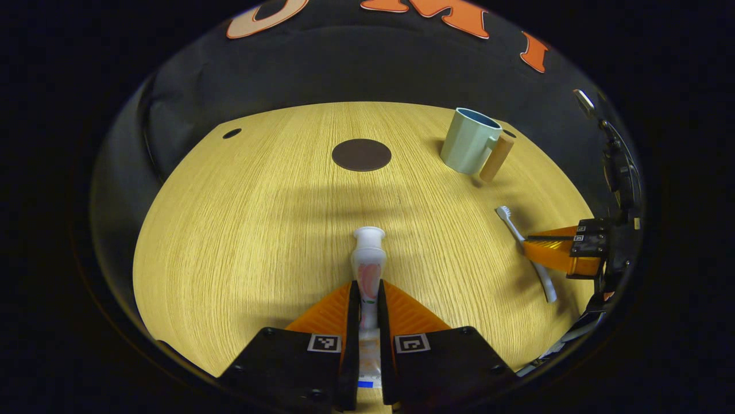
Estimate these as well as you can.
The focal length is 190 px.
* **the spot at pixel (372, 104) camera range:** 0.481 m.
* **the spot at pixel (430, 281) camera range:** 0.177 m.
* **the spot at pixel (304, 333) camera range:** 0.066 m.
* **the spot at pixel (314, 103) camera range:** 0.478 m.
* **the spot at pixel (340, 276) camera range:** 0.179 m.
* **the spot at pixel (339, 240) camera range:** 0.206 m.
